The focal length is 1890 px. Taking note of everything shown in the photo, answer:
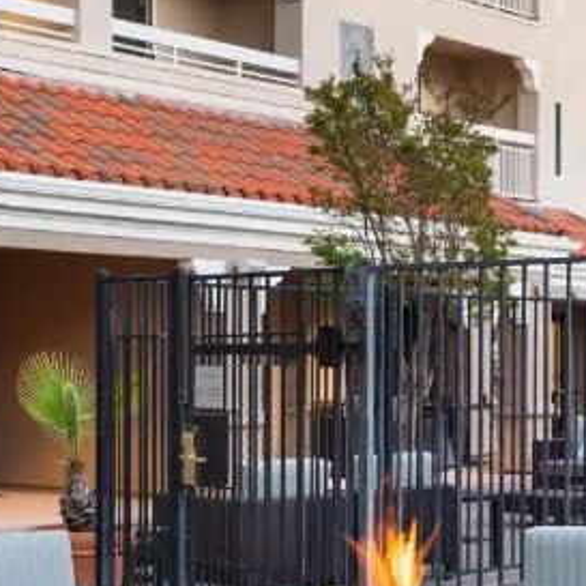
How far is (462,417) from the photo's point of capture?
36.9 ft

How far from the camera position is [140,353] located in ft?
39.5

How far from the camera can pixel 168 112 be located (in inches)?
868

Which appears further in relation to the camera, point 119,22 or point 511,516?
point 119,22

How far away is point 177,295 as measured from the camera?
1178cm

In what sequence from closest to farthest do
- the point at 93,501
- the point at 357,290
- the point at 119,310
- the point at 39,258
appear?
the point at 357,290 → the point at 93,501 → the point at 119,310 → the point at 39,258

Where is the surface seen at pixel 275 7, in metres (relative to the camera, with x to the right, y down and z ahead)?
(-0.22, -3.70, 24.78)

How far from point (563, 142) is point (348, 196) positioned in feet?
37.3

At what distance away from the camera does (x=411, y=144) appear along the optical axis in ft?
58.3

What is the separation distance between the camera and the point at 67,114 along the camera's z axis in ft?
66.3

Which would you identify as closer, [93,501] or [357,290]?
[357,290]

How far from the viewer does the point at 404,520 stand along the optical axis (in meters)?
12.6

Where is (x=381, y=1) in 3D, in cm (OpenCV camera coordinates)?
(120, -397, 2598)

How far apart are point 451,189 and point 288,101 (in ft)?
21.6

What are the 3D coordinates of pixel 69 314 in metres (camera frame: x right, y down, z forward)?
(-2.68, 0.26, 22.76)

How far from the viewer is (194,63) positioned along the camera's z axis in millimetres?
24307

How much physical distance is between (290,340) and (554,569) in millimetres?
4746

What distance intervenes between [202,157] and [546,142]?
972cm

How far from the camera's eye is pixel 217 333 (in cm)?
1190

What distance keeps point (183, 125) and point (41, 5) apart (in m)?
2.13

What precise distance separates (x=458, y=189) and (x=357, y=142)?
3.63 feet

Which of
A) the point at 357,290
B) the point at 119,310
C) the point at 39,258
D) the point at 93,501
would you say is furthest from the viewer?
the point at 39,258
